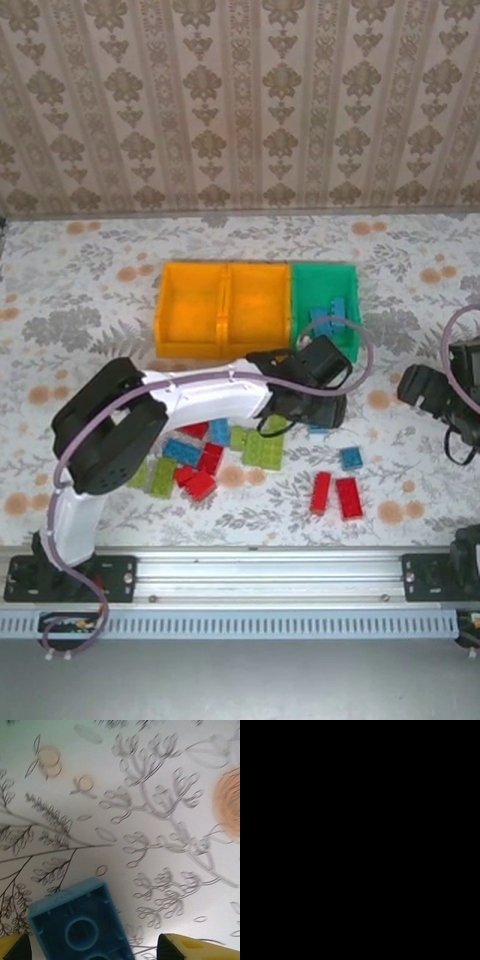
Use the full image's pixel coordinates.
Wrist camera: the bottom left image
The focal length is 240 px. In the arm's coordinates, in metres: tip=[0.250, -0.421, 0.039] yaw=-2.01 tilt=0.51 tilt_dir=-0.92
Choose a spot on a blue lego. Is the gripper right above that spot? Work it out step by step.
Blue lego: pixel (88, 945)
Where the gripper would land: (94, 944)
Error right in the image ≈ -0.004 m
Error up in the image ≈ 0.001 m
Image right, in the arm's axes = (cos(yaw), sin(yaw)) = (cos(-2.01), sin(-2.01)) = (-0.425, -0.905)
Image up, in the arm's axes = (-sin(yaw), cos(yaw)) = (0.905, -0.425)
Move = error right × image right + error up × image up = -0.004 × (-0.425, -0.905) + 0.001 × (0.905, -0.425) = (0.003, 0.003) m
New position = tip + move = (0.250, -0.421) + (0.003, 0.003) = (0.253, -0.418) m
Distance to move = √(0.003² + 0.003²) = 0.004 m
Lined up (within 0.02 m)? 0.004 < 0.02, so yes
